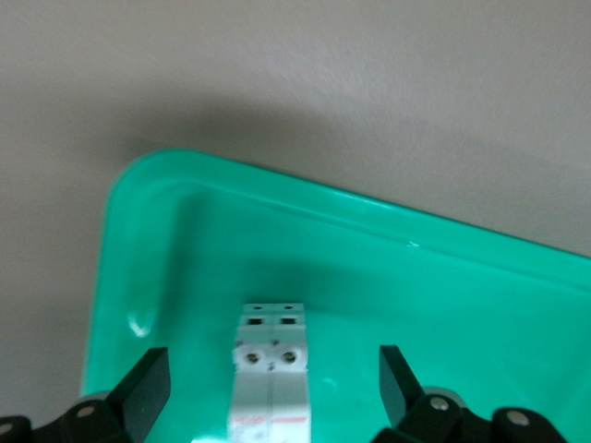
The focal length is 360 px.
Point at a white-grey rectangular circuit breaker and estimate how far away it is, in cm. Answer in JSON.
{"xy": [270, 383], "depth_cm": 16.1}
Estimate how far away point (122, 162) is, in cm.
18.0
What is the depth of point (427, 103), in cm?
17.6
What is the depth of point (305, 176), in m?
0.19
